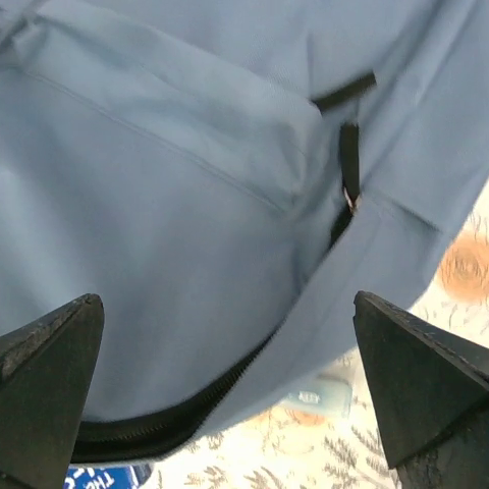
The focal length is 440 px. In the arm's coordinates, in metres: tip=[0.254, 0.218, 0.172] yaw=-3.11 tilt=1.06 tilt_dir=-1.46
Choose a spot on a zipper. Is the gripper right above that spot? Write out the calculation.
Zipper: pixel (140, 438)
Where the gripper would land: (249, 311)
Error right in the picture ≈ -0.039 m
Error up in the picture ≈ -0.050 m
Picture right, in the arm's axes = (cos(yaw), sin(yaw)) = (cos(-3.11), sin(-3.11)) = (-1.000, -0.032)
Picture up, in the arm's axes = (-sin(yaw), cos(yaw)) = (0.032, -1.000)
Move = error right × picture right + error up × picture up = -0.039 × (-1.000, -0.032) + (-0.050) × (0.032, -1.000) = (0.037, 0.051) m
New position = tip + move = (0.254, 0.218) + (0.037, 0.051) = (0.291, 0.269) m
Distance to move = √(0.037² + 0.051²) = 0.063 m
Lined up (within 0.02 m)? 0.063 ≥ 0.02, so no
